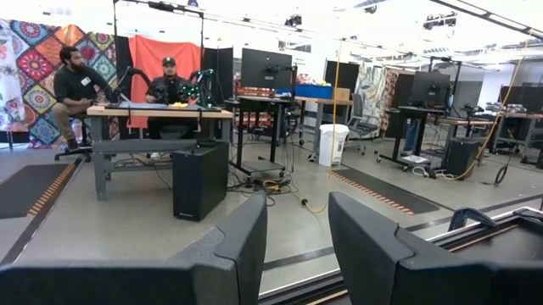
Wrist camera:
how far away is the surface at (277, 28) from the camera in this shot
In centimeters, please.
Looks like 453.5 cm.
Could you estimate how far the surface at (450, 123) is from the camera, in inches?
138.0 in from the camera.
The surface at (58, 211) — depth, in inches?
That's 79.0 in.
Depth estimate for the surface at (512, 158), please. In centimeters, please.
Close to 473.2 cm.
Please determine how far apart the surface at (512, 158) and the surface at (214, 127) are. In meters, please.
About 5.229 m apart.
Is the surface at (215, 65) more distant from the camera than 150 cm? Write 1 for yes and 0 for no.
1
